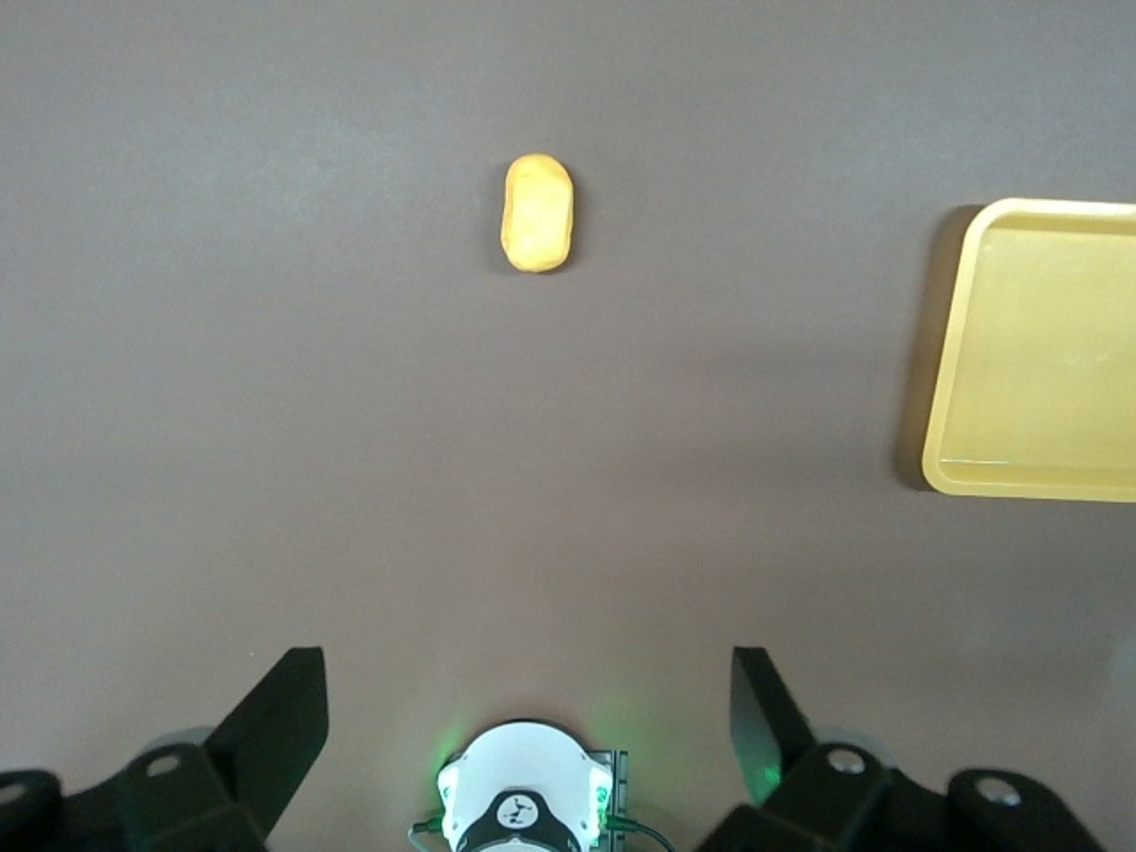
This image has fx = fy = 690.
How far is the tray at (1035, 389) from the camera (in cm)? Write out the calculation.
Actual size ≈ 26.3 cm
Edge pixels: (1028, 496), (1040, 201)
Size in the image = √((1040 − 1028)² + (496 − 201)²) = 295 px
Distance = focal length × actual size ÷ size in the image = 690 × 26.3 ÷ 295 = 61.5 cm
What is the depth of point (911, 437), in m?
0.637
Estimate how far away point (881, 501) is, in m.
0.653
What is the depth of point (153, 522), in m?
0.668
